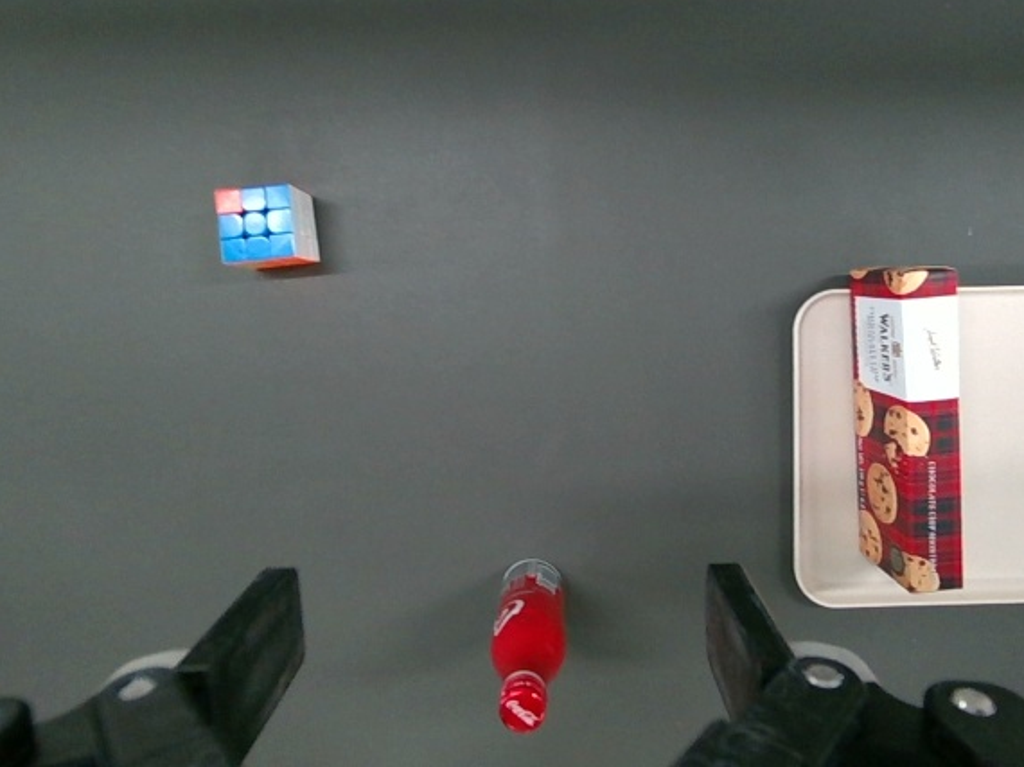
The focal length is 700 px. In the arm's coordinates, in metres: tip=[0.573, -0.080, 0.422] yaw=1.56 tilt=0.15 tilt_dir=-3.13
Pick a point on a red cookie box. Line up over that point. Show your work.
Red cookie box: at (906, 308)
Going straight down, the gripper lands at: (534, 400)
Offset right in the picture ≈ 0.260 m
Offset up in the picture ≈ 0.070 m
Picture right, in the arm's axes = (cos(yaw), sin(yaw)) = (cos(1.56), sin(1.56)) = (0.011, 1.000)
Picture up, in the arm's axes = (-sin(yaw), cos(yaw)) = (-1.000, 0.011)
Move = offset right × picture right + offset up × picture up = 0.260 × (0.011, 1.000) + 0.070 × (-1.000, 0.011) = (-0.067, 0.261) m
Goal = tip + move = (0.573, -0.080) + (-0.067, 0.261) = (0.506, 0.181) m
Distance to move = √((-0.067)² + 0.261²) = 0.269 m
Lined up before moving (within 0.02 m)? 0.269 ≥ 0.02, so no
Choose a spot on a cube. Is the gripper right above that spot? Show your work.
Cube: at (266, 227)
Going straight down, the gripper lands at: (534, 400)
Offset right in the picture ≈ -0.197 m
Offset up in the picture ≈ 0.137 m
Picture right, in the arm's axes = (cos(yaw), sin(yaw)) = (cos(1.56), sin(1.56)) = (0.011, 1.000)
Picture up, in the arm's axes = (-sin(yaw), cos(yaw)) = (-1.000, 0.011)
Move = offset right × picture right + offset up × picture up = -0.197 × (0.011, 1.000) + 0.137 × (-1.000, 0.011) = (-0.139, -0.195) m
Goal = tip + move = (0.573, -0.080) + (-0.139, -0.195) = (0.434, -0.275) m
Distance to move = √((-0.139)² + (-0.195)²) = 0.239 m
Lined up (within 0.02 m)? 0.239 ≥ 0.02, so no
